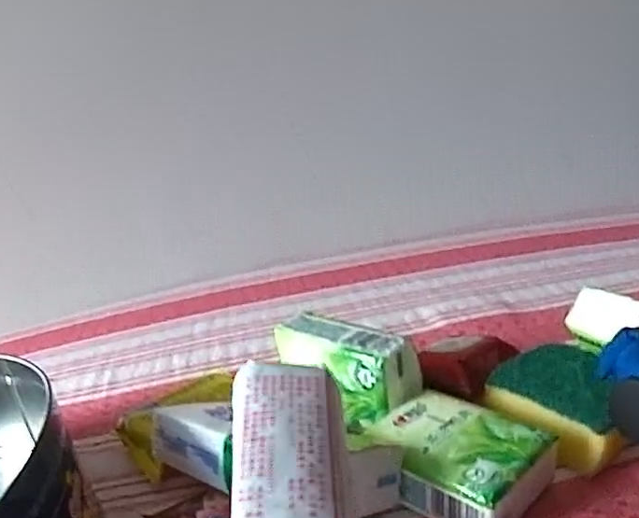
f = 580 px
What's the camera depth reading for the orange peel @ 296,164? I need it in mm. Not in the image
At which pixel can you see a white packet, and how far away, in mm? 286,490, 100 millimetres
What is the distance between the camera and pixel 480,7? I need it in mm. 542 millimetres
